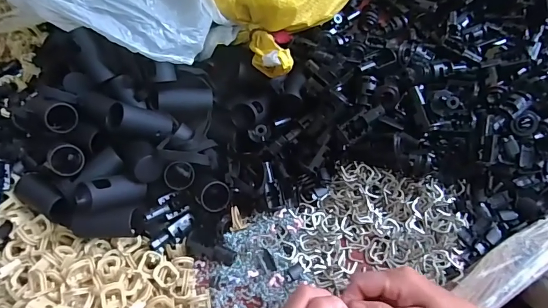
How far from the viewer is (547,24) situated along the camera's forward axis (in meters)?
0.514

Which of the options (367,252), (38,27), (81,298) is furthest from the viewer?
(38,27)

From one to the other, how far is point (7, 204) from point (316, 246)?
0.325 meters

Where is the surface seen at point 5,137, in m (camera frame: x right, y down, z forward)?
(-0.303, -0.018, 0.437)

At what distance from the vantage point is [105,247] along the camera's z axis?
1.308 ft

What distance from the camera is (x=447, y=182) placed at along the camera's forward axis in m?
0.426

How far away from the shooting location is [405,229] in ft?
1.350

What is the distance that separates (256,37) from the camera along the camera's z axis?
1.487ft

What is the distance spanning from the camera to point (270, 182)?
42.1 centimetres

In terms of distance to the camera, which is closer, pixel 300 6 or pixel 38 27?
pixel 300 6

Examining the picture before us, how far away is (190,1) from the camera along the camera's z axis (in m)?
0.401

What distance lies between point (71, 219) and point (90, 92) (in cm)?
13.7

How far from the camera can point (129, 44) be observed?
0.386 m

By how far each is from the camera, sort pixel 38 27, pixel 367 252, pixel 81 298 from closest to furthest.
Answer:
1. pixel 81 298
2. pixel 367 252
3. pixel 38 27

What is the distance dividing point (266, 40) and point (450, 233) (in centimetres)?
28.9

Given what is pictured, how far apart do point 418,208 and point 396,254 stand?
5.4cm

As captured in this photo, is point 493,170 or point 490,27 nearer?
point 493,170

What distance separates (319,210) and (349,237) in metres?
0.043

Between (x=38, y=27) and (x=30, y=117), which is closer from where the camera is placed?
(x=30, y=117)

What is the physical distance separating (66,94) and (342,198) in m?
0.320

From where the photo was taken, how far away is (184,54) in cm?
41.0

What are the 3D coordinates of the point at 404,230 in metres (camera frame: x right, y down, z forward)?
(0.139, 0.081, 0.411)

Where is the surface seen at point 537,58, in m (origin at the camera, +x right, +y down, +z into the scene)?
(0.332, -0.121, 0.487)
